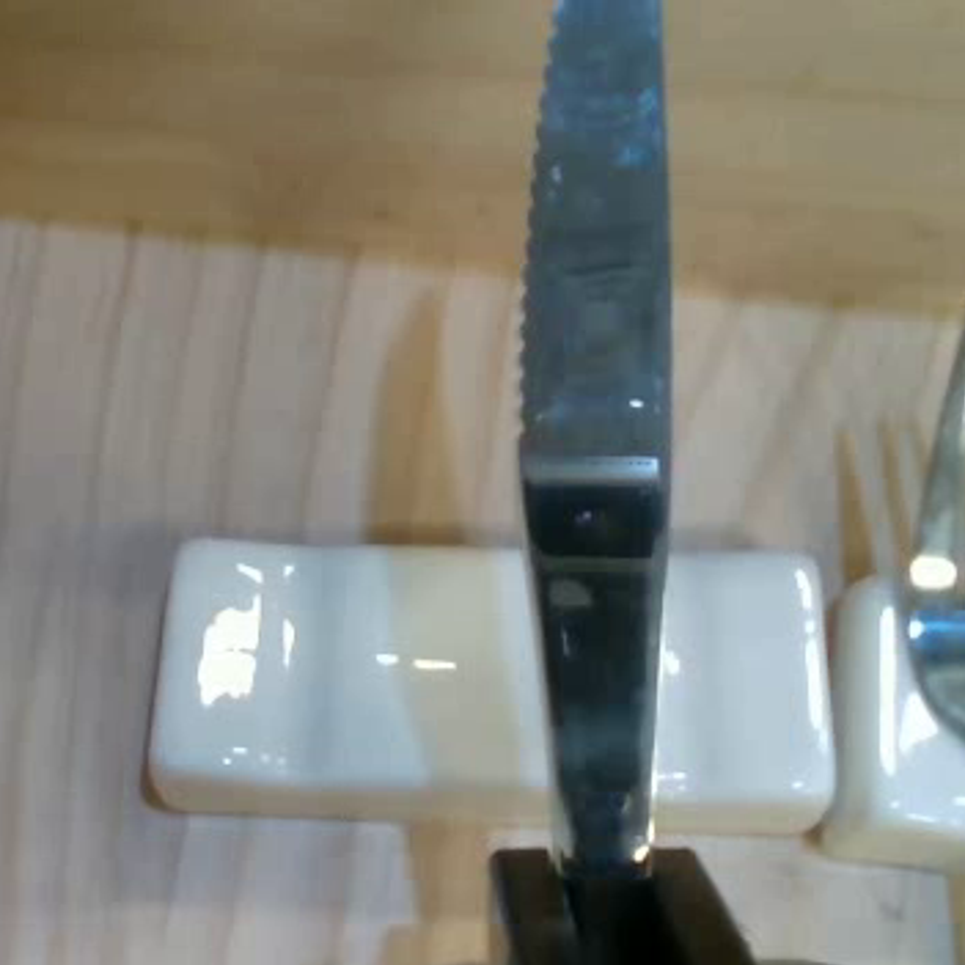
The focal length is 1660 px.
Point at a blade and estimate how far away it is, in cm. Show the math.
Position in the image: (595, 356)
Endpoints: (523, 437), (669, 437)
Size in pixels = 669 − 523 = 146 px
Actual size ≈ 1.2 cm
Distance = focal length × actual size / size in pixels = 1660 × 1.2 / 146 = 13.6 cm
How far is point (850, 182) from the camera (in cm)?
25.5
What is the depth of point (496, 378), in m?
0.291
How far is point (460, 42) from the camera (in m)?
0.239
